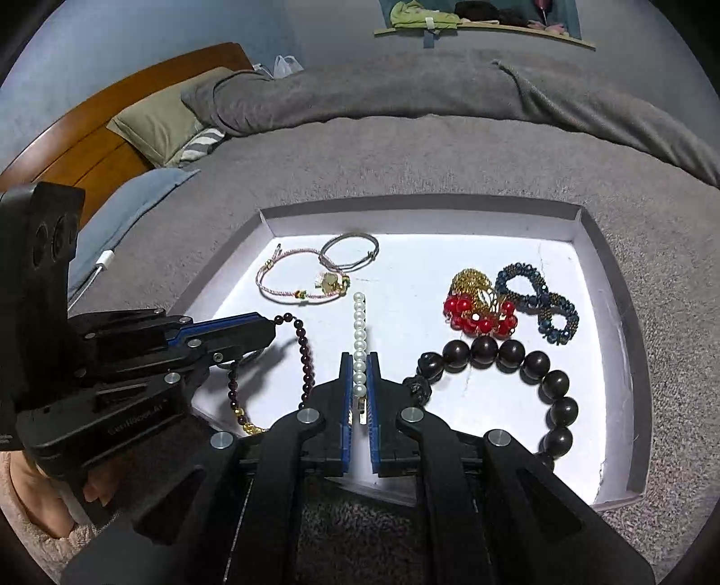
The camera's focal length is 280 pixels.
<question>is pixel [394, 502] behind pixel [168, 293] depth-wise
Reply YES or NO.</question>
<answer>NO</answer>
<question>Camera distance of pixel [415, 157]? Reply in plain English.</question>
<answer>Pixel [415, 157] is at a depth of 333 millimetres.</answer>
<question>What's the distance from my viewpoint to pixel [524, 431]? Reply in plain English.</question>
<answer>From the look of it, pixel [524, 431] is 102 millimetres from the camera.</answer>
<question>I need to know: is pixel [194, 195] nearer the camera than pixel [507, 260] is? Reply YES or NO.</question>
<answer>NO</answer>
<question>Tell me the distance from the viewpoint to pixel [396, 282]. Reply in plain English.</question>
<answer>The scene depth at pixel [396, 282] is 190 millimetres.</answer>
